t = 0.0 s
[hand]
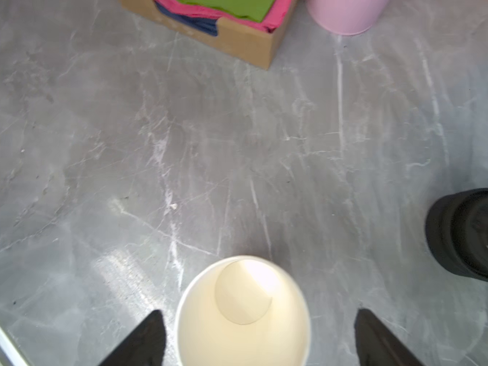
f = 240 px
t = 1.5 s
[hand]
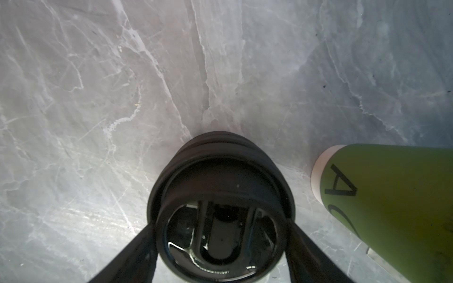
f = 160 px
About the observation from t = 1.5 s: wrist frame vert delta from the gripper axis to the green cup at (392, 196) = up 2.3 centimetres
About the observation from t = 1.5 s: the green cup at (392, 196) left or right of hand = right
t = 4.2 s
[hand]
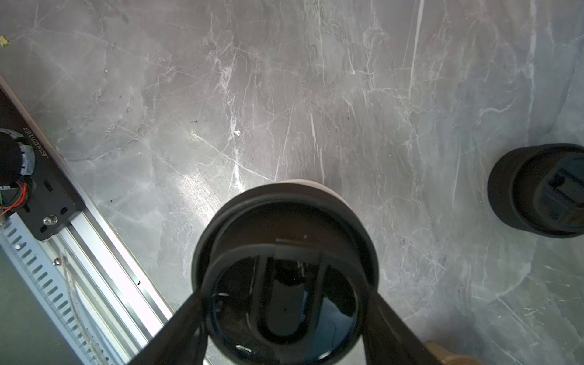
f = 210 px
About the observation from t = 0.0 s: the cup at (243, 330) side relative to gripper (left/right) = left
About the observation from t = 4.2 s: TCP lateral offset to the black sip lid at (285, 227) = right 0.1 centimetres
